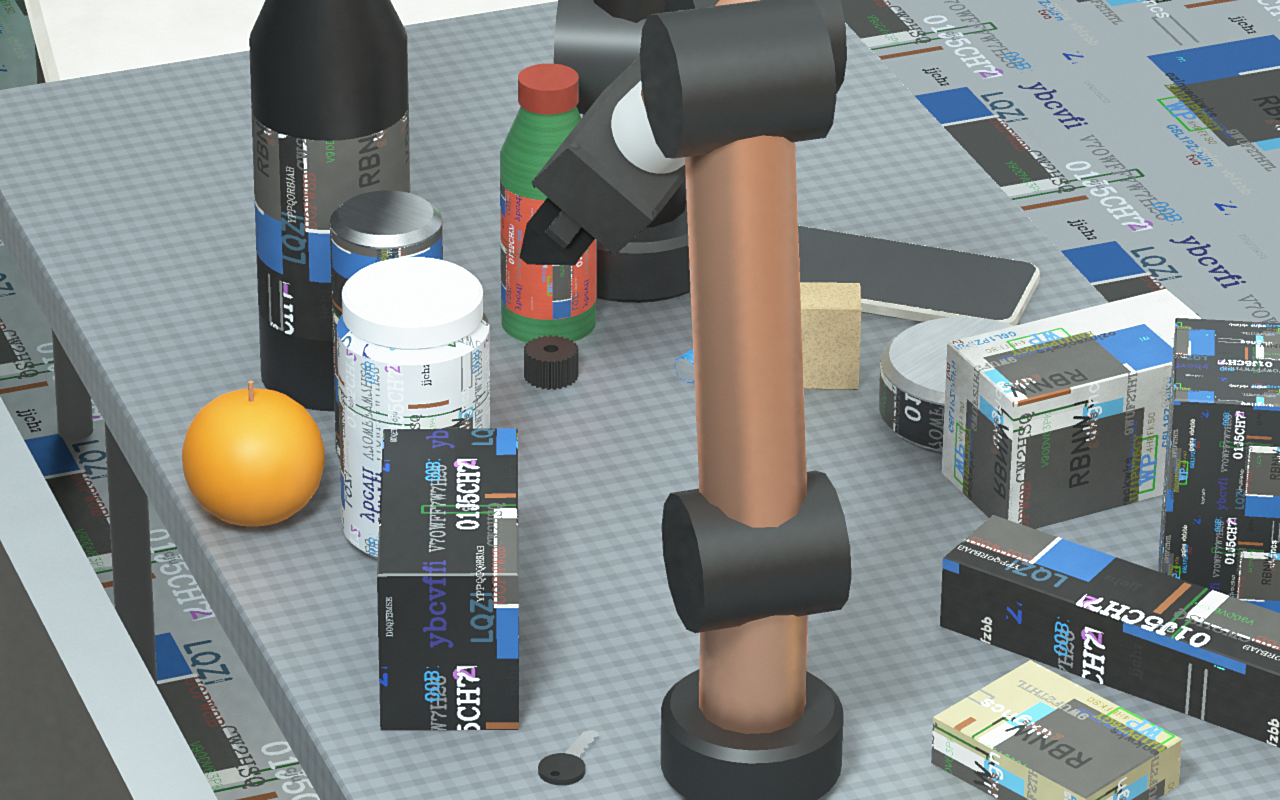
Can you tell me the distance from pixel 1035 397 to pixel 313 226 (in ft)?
1.18

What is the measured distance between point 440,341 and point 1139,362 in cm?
33.8

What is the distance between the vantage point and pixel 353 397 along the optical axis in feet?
7.63

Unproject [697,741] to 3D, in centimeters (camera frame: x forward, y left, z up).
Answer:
(218.0, -2.5, -14.7)

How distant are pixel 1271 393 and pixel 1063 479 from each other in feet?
0.54

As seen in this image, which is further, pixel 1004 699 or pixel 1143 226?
pixel 1143 226

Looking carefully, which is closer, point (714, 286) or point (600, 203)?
point (714, 286)

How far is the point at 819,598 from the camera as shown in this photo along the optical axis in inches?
84.68

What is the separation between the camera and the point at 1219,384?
88.98 inches

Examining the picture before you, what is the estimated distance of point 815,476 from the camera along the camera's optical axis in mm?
2160

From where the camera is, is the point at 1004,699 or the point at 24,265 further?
the point at 24,265

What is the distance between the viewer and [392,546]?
2223 mm

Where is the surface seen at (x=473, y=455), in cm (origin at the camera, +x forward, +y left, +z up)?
(229.1, 7.6, -2.5)

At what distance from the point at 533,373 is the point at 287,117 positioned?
193 mm

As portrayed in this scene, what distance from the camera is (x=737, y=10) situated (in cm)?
207.4

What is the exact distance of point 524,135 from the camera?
2.50 metres

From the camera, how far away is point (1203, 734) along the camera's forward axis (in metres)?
2.25
